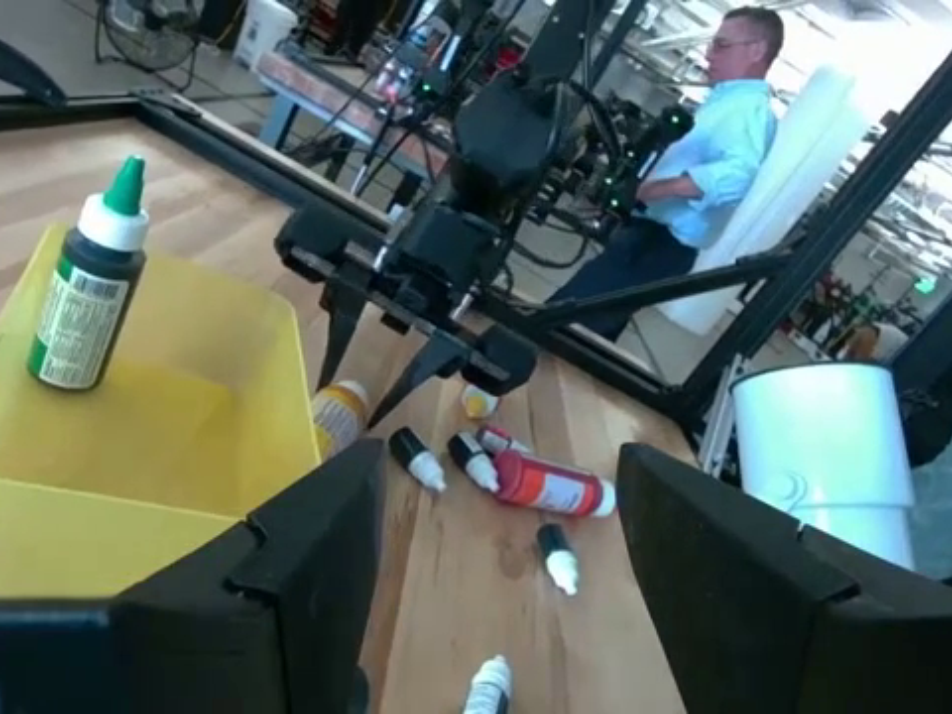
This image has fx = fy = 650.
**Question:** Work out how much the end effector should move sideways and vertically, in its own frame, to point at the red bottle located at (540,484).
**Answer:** The alignment correction needed for the red bottle located at (540,484) in the gripper's own frame is 4.8 cm to the right and 17.3 cm down.

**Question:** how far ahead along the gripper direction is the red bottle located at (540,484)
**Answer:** About 28.9 cm along the axis.

